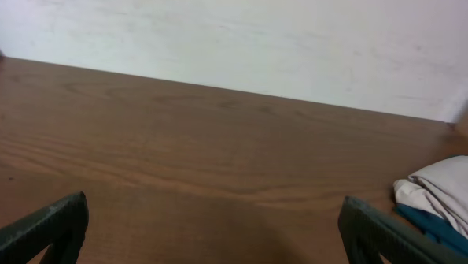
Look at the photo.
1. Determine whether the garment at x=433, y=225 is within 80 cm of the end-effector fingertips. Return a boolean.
true
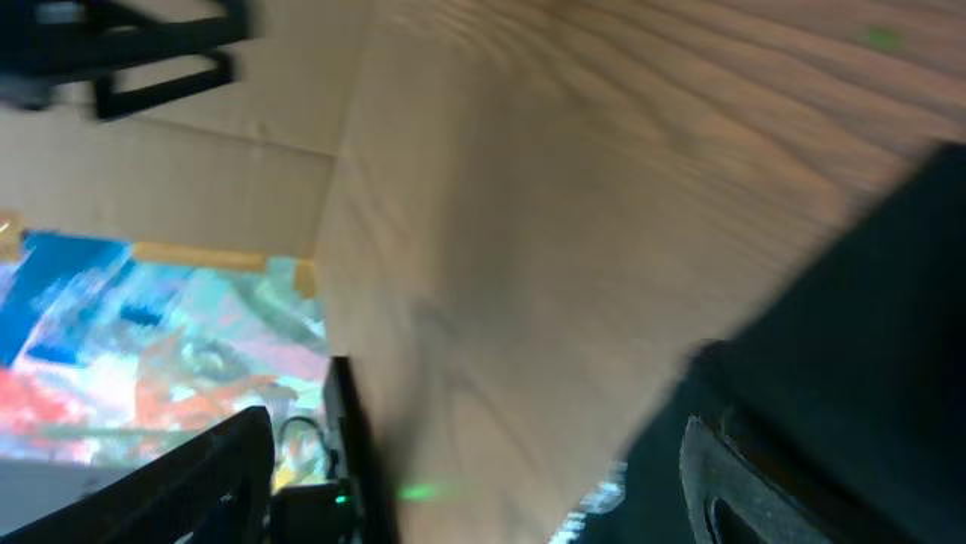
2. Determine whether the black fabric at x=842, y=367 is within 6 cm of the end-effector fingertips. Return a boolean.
false
